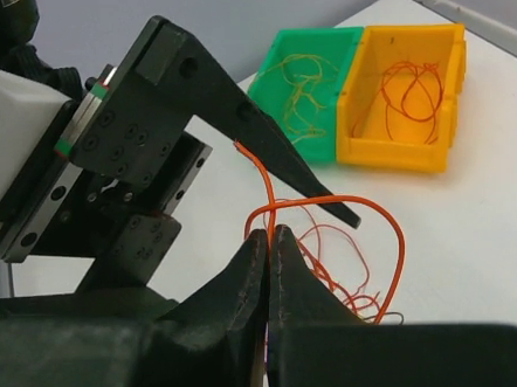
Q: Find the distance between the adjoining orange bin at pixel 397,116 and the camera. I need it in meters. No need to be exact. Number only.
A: 0.57
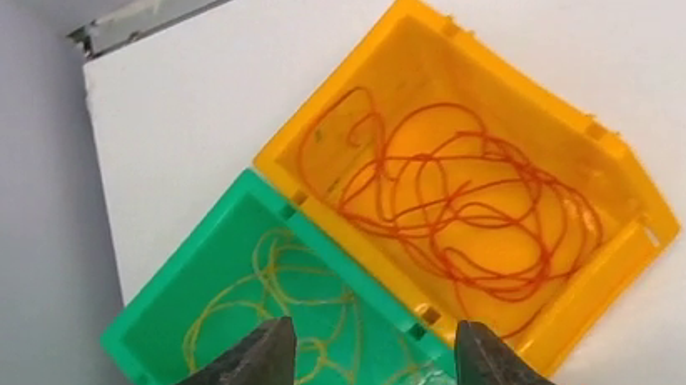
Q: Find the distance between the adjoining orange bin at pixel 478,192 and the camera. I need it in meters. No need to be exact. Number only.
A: 0.38
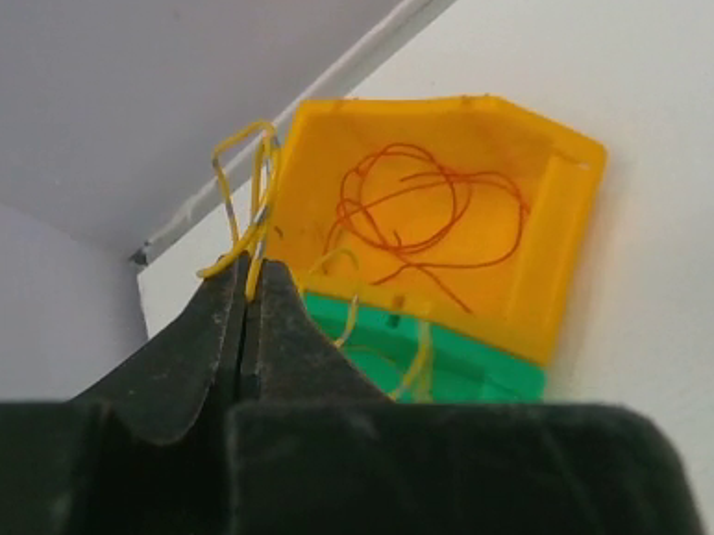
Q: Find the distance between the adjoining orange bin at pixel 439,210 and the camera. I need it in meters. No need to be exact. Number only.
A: 0.44
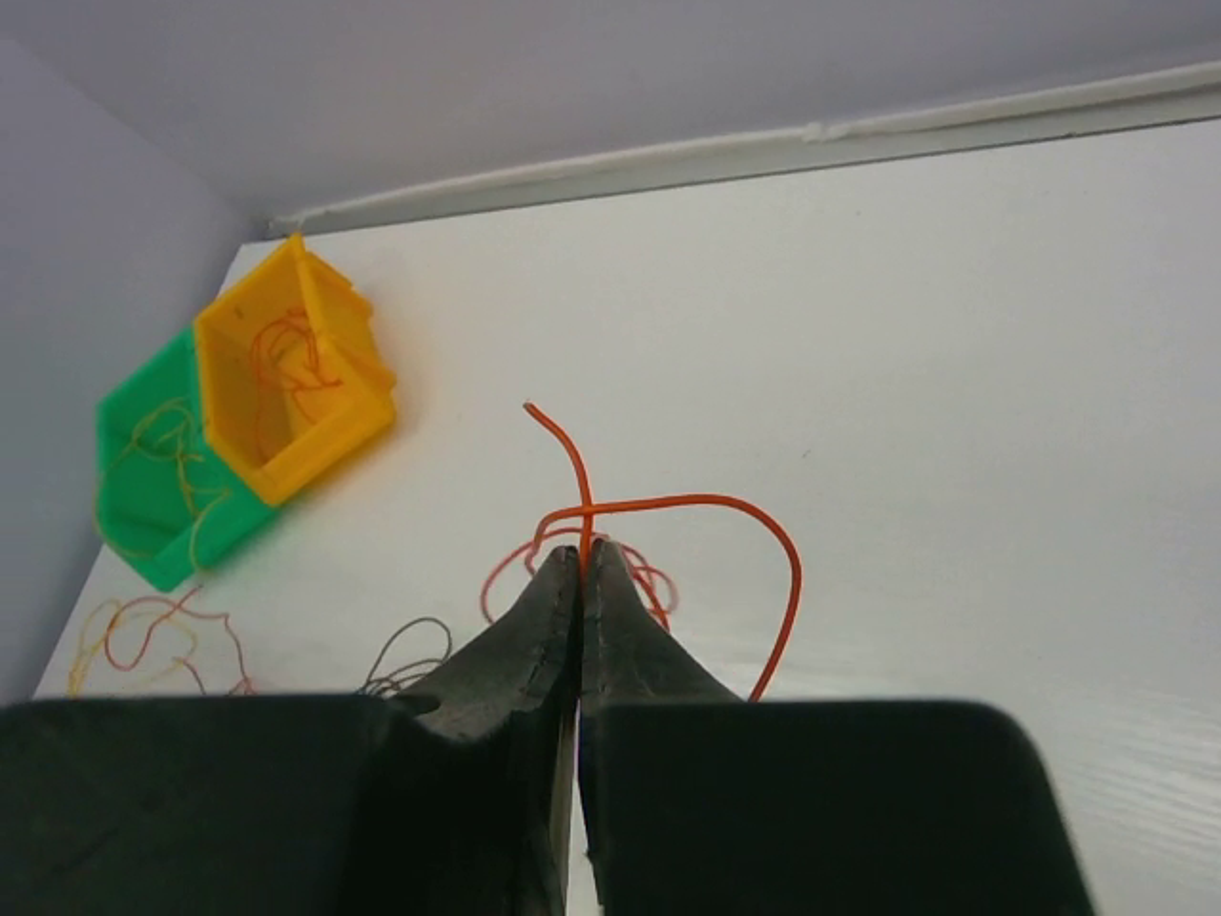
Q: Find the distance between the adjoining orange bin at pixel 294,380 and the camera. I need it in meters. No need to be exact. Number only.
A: 0.64
